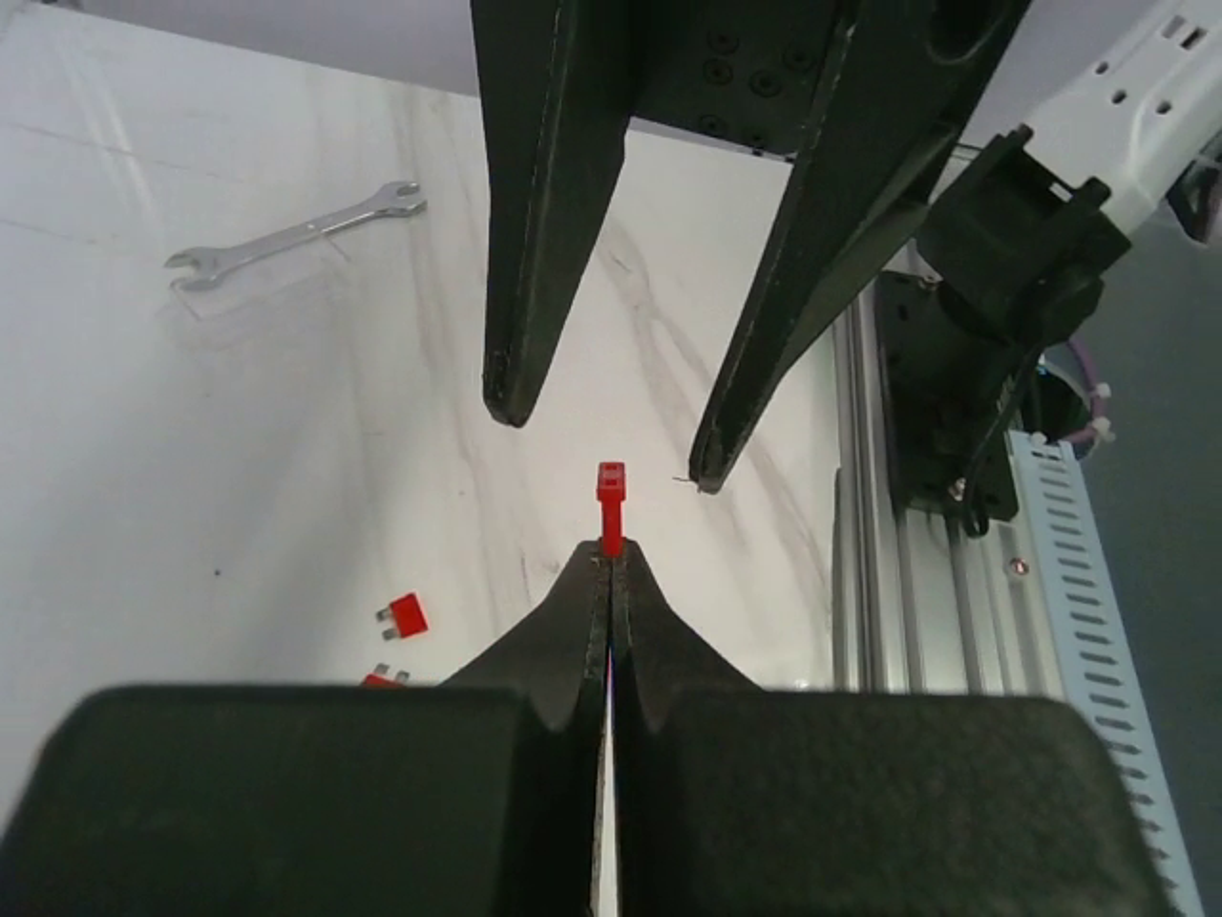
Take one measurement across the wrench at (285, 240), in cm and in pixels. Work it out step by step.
Physical size ~ 15.1 cm
Opposite edges: (194, 270), (421, 196)
Size in the image = sqrt((421 - 194)**2 + (270 - 196)**2) = 239 px
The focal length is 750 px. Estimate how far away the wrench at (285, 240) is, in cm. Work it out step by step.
Distance from the camera = focal length * physical size / size in the image = 750 * 15.1 / 239 = 47.4 cm
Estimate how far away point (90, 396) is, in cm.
38.3
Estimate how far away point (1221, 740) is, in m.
0.357
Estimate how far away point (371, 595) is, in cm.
34.0
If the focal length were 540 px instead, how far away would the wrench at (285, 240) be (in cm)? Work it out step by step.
Distance from the camera = focal length * physical size / size in the image = 540 * 15.1 / 239 = 34.1 cm
